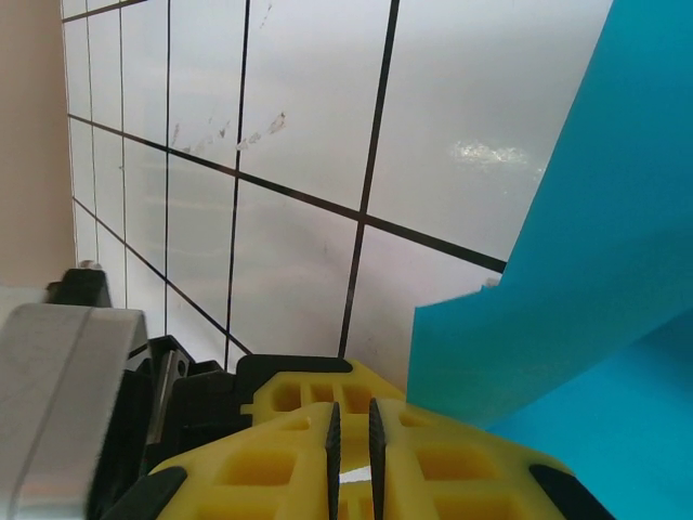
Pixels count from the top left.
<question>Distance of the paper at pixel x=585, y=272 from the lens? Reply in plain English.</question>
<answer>The depth of the paper at pixel x=585, y=272 is 11.0 centimeters.</answer>
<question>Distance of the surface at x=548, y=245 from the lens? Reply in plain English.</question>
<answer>The depth of the surface at x=548, y=245 is 11.7 centimeters.</answer>
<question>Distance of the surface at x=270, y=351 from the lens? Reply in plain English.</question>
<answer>The depth of the surface at x=270, y=351 is 23.4 centimeters.</answer>
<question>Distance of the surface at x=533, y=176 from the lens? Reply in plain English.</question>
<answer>The depth of the surface at x=533, y=176 is 12.0 centimeters.</answer>
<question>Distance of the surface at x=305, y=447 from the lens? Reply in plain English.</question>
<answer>The depth of the surface at x=305, y=447 is 6.9 centimeters.</answer>
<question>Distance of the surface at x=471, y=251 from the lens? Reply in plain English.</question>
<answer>The depth of the surface at x=471, y=251 is 13.7 centimeters.</answer>
